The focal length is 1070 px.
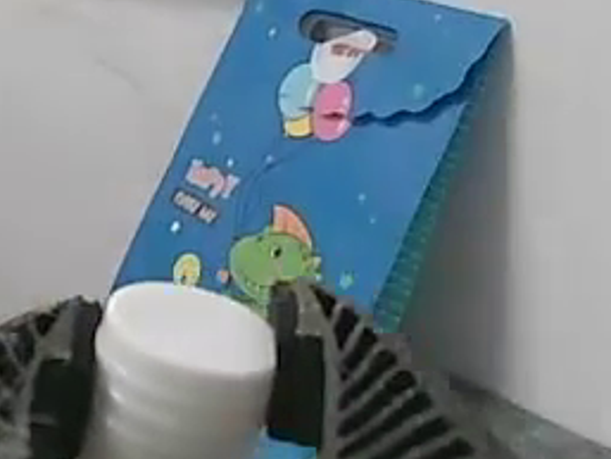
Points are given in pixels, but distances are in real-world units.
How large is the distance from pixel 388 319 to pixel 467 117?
0.112 m

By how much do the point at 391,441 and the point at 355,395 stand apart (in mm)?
10

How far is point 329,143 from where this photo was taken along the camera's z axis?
1.954 feet

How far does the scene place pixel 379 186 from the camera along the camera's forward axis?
0.568 m

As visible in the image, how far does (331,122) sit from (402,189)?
0.066 metres

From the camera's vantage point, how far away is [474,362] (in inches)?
25.18

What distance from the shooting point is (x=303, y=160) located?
0.604 metres

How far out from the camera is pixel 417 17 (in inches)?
22.92

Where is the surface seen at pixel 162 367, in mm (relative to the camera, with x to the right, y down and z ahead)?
(-16, 15, 118)

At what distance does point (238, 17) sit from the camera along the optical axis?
0.671 m

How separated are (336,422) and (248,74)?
0.558m

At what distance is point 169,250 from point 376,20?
187mm

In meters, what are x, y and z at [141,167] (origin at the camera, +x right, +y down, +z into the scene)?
(-0.130, -0.049, 0.844)

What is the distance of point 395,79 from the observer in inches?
22.75

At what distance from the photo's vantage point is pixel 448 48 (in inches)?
22.18

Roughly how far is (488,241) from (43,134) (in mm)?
494

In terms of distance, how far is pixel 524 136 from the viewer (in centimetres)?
56.9

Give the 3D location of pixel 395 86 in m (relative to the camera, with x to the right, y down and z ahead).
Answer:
(0.049, -0.077, 0.576)
